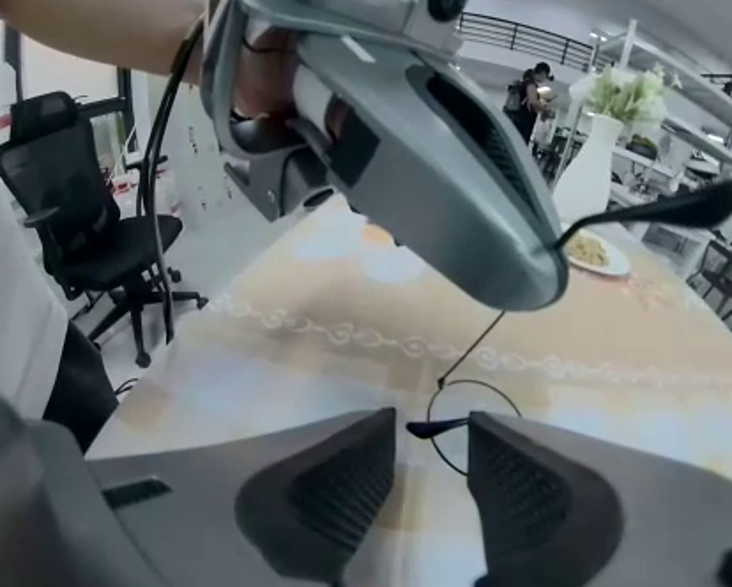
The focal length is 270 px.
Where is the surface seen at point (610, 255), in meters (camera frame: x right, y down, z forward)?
(0.344, -0.053, 0.272)

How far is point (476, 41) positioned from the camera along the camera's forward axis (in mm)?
3468

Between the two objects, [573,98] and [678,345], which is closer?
[678,345]

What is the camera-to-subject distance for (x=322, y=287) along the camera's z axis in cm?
22.5

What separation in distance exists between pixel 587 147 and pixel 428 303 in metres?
0.43

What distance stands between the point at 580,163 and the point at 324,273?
0.47m

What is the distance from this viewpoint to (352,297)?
216 mm

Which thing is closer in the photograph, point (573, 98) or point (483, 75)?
point (573, 98)

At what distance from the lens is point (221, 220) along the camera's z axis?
2.14 meters

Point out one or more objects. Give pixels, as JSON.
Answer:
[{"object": "black office chair", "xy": [82, 218]}]

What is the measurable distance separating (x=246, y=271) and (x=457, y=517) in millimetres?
237

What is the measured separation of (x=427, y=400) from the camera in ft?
0.48

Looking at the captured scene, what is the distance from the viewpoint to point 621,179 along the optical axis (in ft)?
5.65

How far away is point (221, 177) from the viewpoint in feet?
6.62

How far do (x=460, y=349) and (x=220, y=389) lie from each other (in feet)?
0.50

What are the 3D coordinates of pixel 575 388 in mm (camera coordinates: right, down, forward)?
(138, 68, 139)

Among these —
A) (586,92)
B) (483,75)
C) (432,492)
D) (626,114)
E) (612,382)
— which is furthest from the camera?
(483,75)

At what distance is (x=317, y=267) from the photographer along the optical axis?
247mm
